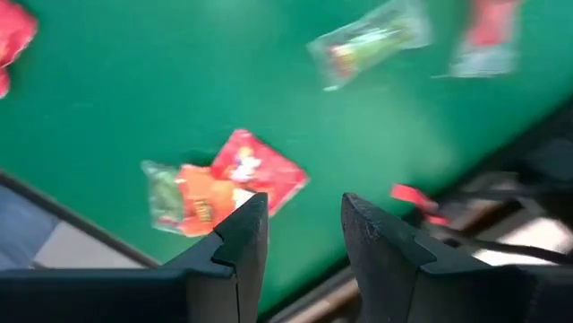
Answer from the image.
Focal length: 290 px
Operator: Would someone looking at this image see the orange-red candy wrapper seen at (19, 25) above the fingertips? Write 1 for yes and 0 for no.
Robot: 1
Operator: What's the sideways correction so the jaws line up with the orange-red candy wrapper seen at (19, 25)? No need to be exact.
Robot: left 0.22 m
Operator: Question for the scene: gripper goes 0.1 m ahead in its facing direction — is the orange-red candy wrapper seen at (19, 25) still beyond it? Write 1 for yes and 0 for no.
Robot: 1
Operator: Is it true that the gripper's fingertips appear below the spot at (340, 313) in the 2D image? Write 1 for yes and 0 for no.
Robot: 0
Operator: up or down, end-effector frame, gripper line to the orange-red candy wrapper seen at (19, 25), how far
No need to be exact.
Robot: up 0.07 m
